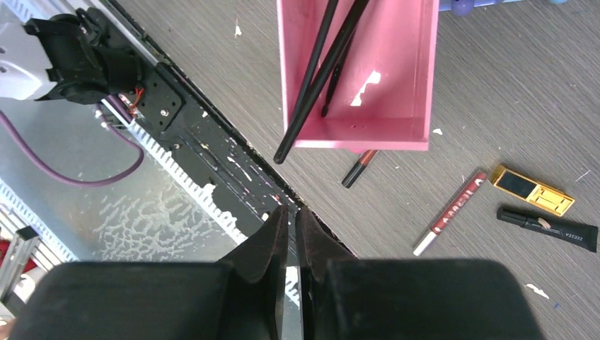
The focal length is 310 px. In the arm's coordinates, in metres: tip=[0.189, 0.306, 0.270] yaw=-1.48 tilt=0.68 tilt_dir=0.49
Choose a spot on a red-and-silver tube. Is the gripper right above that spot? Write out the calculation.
Red-and-silver tube: pixel (469, 188)
Where the gripper would land: (355, 138)
Error right in the picture ≈ 0.135 m
Error up in the picture ≈ -0.051 m
Picture right, in the arm's axes = (cos(yaw), sin(yaw)) = (cos(-1.48), sin(-1.48)) = (0.091, -0.996)
Picture up, in the arm's axes = (-sin(yaw), cos(yaw)) = (0.996, 0.091)
Move = error right × picture right + error up × picture up = 0.135 × (0.091, -0.996) + (-0.051) × (0.996, 0.091) = (-0.039, -0.139) m
New position = tip + move = (0.189, 0.306) + (-0.039, -0.139) = (0.150, 0.167) m
Distance to move = √((-0.039)² + (-0.139)²) = 0.144 m
Lined up (within 0.02 m)? 0.144 ≥ 0.02, so no
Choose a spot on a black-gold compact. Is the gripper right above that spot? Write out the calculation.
Black-gold compact: pixel (538, 194)
Where the gripper would land: (355, 138)
Error right in the picture ≈ 0.200 m
Error up in the picture ≈ -0.050 m
Picture right, in the arm's axes = (cos(yaw), sin(yaw)) = (cos(-1.48), sin(-1.48)) = (0.091, -0.996)
Picture up, in the arm's axes = (-sin(yaw), cos(yaw)) = (0.996, 0.091)
Move = error right × picture right + error up × picture up = 0.200 × (0.091, -0.996) + (-0.050) × (0.996, 0.091) = (-0.032, -0.204) m
New position = tip + move = (0.189, 0.306) + (-0.032, -0.204) = (0.157, 0.102) m
Distance to move = √((-0.032)² + (-0.204)²) = 0.206 m
Lined up (within 0.02 m)? 0.206 ≥ 0.02, so no
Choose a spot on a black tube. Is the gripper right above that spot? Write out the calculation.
Black tube: pixel (576, 233)
Where the gripper would land: (355, 138)
Error right in the picture ≈ 0.244 m
Error up in the picture ≈ -0.092 m
Picture right, in the arm's axes = (cos(yaw), sin(yaw)) = (cos(-1.48), sin(-1.48)) = (0.091, -0.996)
Picture up, in the arm's axes = (-sin(yaw), cos(yaw)) = (0.996, 0.091)
Move = error right × picture right + error up × picture up = 0.244 × (0.091, -0.996) + (-0.092) × (0.996, 0.091) = (-0.069, -0.251) m
New position = tip + move = (0.189, 0.306) + (-0.069, -0.251) = (0.120, 0.055) m
Distance to move = √((-0.069)² + (-0.251)²) = 0.260 m
Lined up (within 0.02 m)? 0.260 ≥ 0.02, so no
